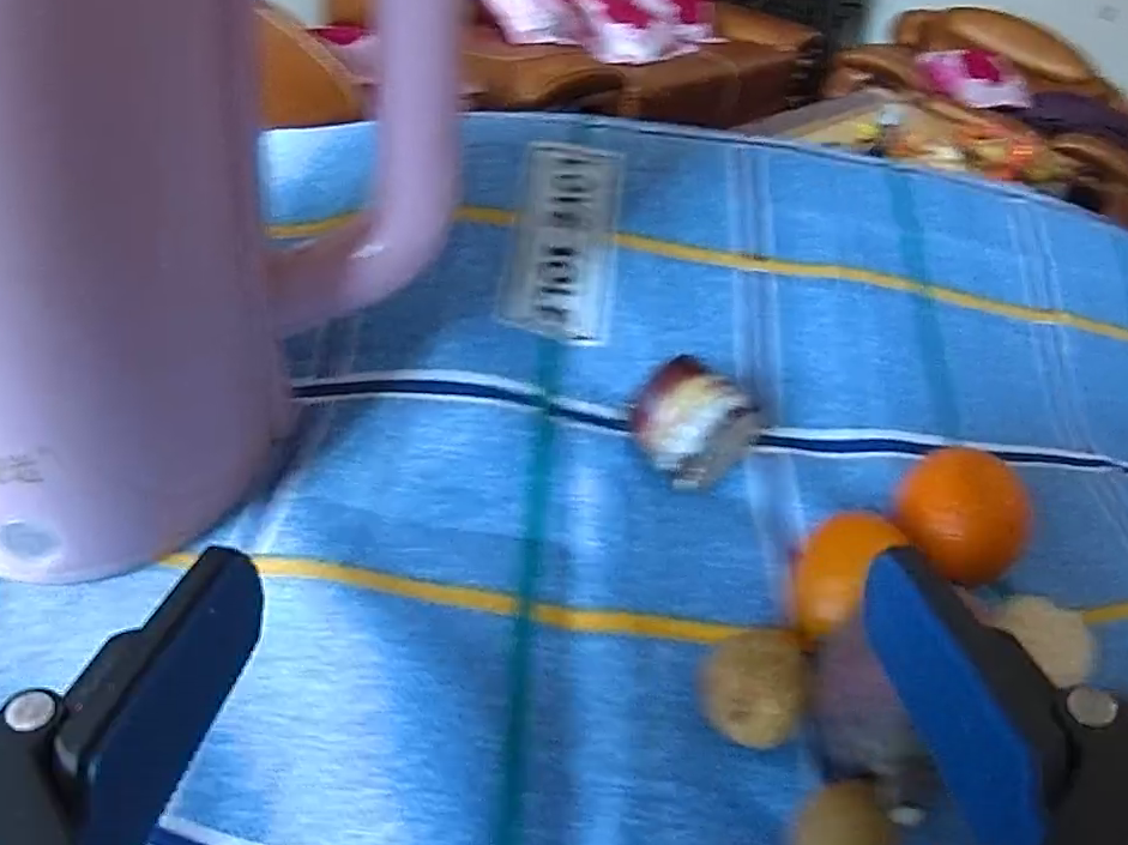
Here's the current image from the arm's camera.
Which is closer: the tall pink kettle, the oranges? the tall pink kettle
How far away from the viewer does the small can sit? 213mm
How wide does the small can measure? 39mm
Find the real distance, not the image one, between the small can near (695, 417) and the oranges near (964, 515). 87mm
